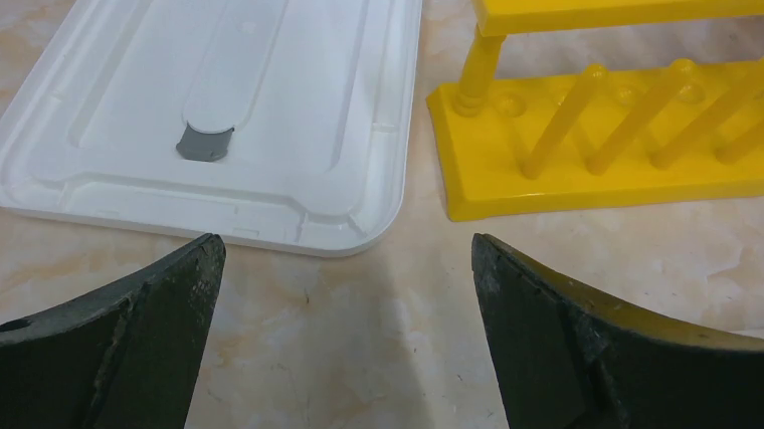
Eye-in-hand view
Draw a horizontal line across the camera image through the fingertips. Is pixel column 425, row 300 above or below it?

below

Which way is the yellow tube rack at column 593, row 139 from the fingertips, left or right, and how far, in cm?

right 12.4 cm

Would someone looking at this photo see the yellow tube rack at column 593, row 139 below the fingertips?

no

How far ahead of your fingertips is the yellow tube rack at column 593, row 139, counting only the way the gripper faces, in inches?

3.0 in

